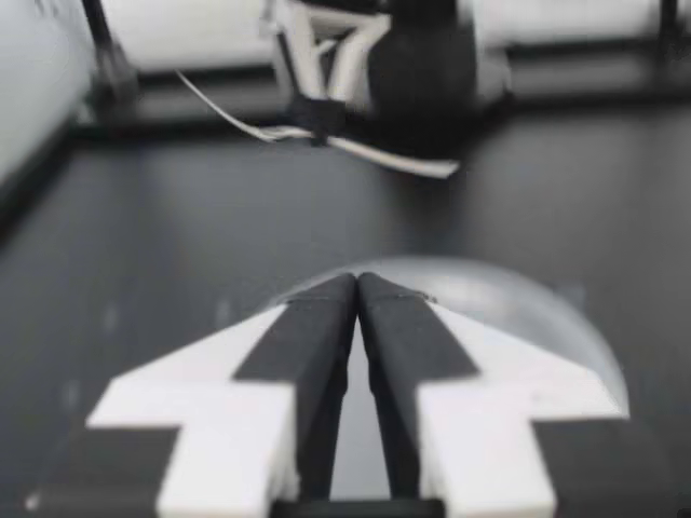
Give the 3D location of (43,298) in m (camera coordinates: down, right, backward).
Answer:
(0.035, -0.263, -0.560)

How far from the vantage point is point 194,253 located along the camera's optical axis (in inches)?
23.34

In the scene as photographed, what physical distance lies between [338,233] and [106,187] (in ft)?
0.908

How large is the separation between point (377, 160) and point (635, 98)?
0.295 meters

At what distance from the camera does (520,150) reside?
0.687 m

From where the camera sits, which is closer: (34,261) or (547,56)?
(34,261)

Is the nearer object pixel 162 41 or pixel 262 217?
pixel 262 217

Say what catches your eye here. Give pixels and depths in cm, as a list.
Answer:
- plate [486, 297]: 49.0 cm

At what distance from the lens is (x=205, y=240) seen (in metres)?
0.608

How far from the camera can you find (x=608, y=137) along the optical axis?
69.1cm

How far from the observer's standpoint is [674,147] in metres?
0.661

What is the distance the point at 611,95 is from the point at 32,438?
0.642 m

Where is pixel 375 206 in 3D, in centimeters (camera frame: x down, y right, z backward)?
(-4.4, 0.8, -62.7)

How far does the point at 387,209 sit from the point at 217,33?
570mm

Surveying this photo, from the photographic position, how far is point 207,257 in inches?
23.06

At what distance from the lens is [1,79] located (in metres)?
0.750

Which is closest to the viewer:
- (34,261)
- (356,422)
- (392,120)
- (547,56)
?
(356,422)

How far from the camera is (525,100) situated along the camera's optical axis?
2.491 ft
